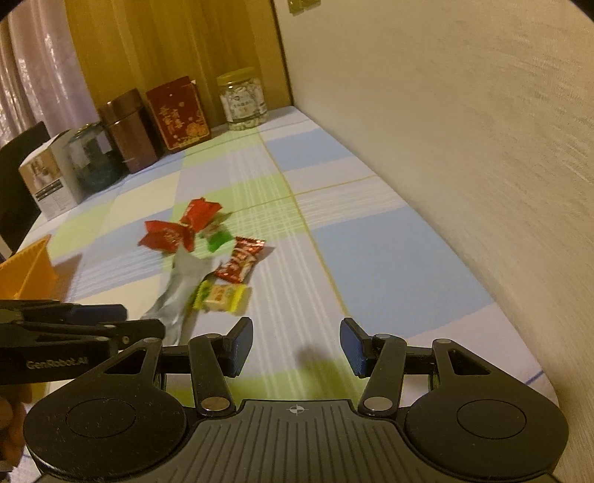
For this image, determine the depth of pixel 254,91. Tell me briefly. Estimated at 543 mm.
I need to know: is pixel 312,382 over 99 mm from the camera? Yep.
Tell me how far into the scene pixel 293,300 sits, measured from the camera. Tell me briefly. Maybe 240 mm.
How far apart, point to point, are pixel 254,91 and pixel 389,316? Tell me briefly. I get 563 mm.
